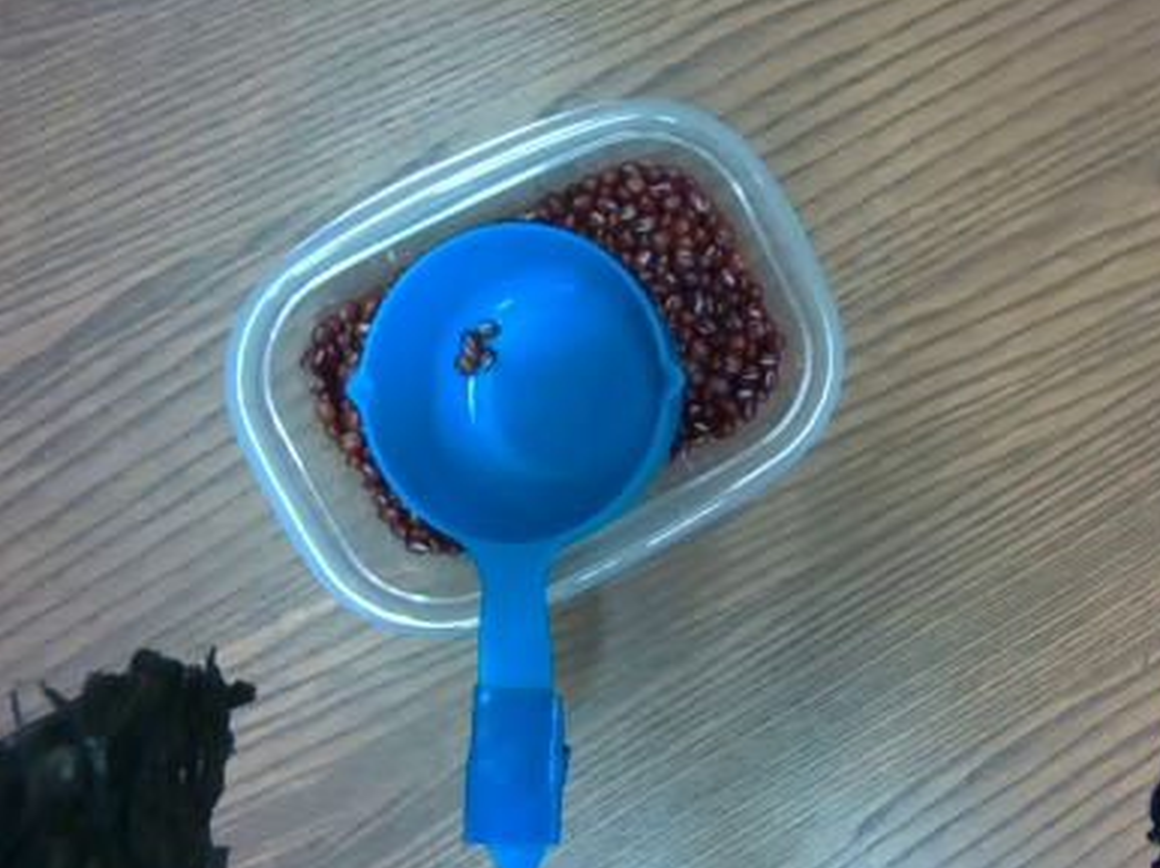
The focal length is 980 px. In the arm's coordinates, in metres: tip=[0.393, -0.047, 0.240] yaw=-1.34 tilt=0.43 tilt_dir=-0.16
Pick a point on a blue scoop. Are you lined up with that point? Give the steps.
Blue scoop: pixel (521, 449)
Going straight down, the gripper lands at: (598, 463)
Gap right in the image ≈ -0.021 m
Gap up in the image ≈ 0.003 m
Image right, in the arm's axes = (cos(yaw), sin(yaw)) = (cos(-1.34), sin(-1.34)) = (0.229, -0.973)
Image up, in the arm's axes = (-sin(yaw), cos(yaw)) = (0.973, 0.229)
Move = gap right × image right + gap up × image up = -0.021 × (0.229, -0.973) + 0.003 × (0.973, 0.229) = (-0.002, 0.021) m
New position = tip + move = (0.393, -0.047) + (-0.002, 0.021) = (0.391, -0.026) m
Length of the move = √((-0.002)² + 0.021²) = 0.021 m
Lined up (within 0.02 m)? 0.021 ≥ 0.02, so no
